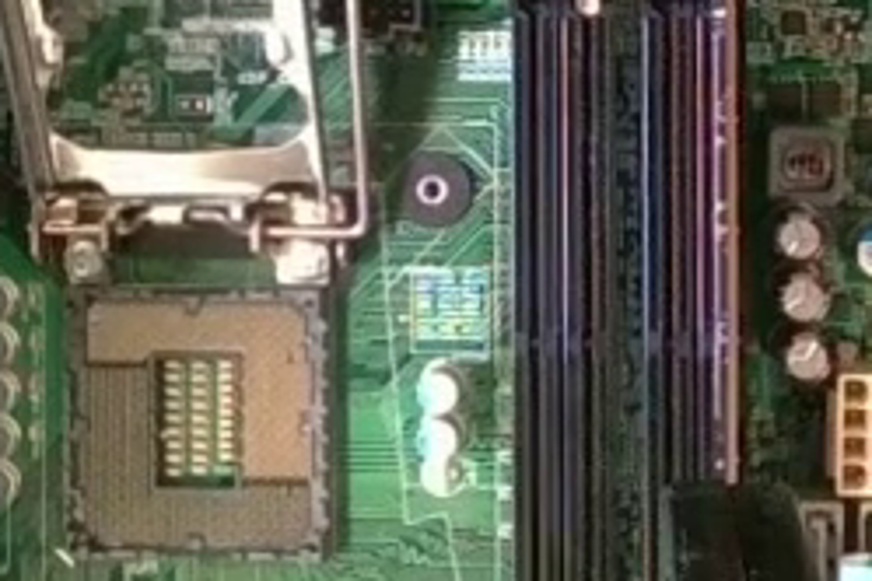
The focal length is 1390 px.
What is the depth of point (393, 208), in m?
0.22
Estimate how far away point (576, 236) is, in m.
0.21
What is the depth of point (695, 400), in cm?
21.1
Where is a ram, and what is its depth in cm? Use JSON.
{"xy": [712, 229], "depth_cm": 21.0}
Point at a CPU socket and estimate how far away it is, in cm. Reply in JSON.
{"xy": [197, 404], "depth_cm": 22.0}
